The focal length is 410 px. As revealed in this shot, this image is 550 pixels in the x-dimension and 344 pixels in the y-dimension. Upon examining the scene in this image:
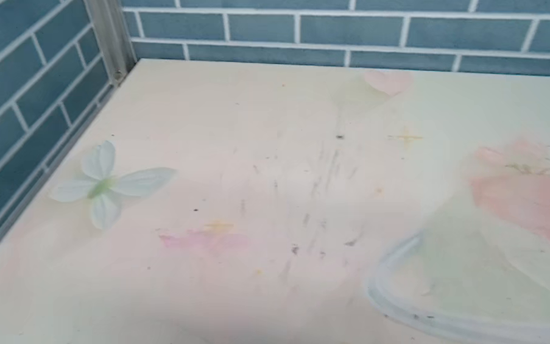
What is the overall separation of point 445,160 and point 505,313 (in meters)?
0.138

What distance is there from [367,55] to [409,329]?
0.337 m

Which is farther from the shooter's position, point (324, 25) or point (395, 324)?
point (324, 25)

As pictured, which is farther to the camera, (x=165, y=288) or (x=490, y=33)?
(x=490, y=33)

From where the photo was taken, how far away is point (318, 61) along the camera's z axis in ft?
1.764

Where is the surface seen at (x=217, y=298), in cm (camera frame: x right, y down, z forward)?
(-4.4, 8.5, 29.1)

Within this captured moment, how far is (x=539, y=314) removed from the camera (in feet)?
0.925

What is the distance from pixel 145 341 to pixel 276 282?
0.098 meters

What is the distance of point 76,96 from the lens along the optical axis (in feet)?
1.648

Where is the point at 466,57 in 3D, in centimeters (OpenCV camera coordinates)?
(21.7, -12.4, 50.2)

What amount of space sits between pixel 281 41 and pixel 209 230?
0.286 metres

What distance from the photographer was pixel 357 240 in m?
0.324

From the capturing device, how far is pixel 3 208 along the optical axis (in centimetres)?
40.2

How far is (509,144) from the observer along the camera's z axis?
15.58 inches

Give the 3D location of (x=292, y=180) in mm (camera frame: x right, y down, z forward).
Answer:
(12, 8, 371)

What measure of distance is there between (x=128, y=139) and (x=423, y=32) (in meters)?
0.353

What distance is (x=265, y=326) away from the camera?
0.908ft

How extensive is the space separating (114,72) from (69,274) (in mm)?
339

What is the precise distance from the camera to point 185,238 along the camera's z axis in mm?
328

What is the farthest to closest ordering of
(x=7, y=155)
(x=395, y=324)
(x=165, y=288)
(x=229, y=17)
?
(x=229, y=17) > (x=7, y=155) > (x=165, y=288) > (x=395, y=324)

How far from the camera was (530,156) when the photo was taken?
38.3cm

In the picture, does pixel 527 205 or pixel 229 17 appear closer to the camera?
pixel 527 205

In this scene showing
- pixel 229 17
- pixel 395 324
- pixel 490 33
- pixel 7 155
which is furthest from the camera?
pixel 229 17
